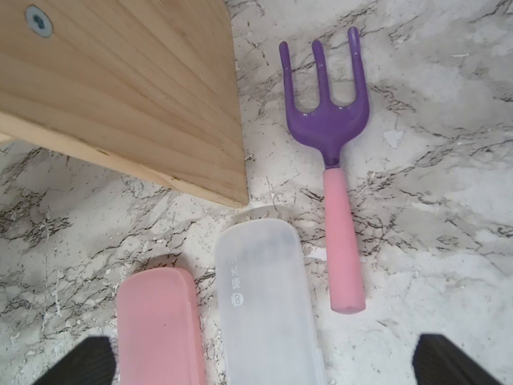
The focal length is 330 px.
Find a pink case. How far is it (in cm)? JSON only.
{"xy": [162, 377], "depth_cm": 27.6}
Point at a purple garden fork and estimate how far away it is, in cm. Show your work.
Pixel: (327, 126)
Edges: (320, 43), (348, 313)
Apparent size = sqrt((348 - 320)^2 + (313 - 43)^2) = 271 px
True size ≈ 20.7 cm
Distance = focal length * true size / apparent size = 330 * 20.7 / 271 = 25.2 cm
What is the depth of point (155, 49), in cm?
18.6
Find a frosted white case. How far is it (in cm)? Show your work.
Pixel: (275, 371)
Edges: (224, 350), (316, 340)
Apparent size = sqrt((316 - 224)^2 + (350 - 340)^2) = 93 px
True size ≈ 7.4 cm
Distance = focal length * true size / apparent size = 330 * 7.4 / 93 = 26.3 cm
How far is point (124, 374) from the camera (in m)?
0.293
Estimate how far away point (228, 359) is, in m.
0.265
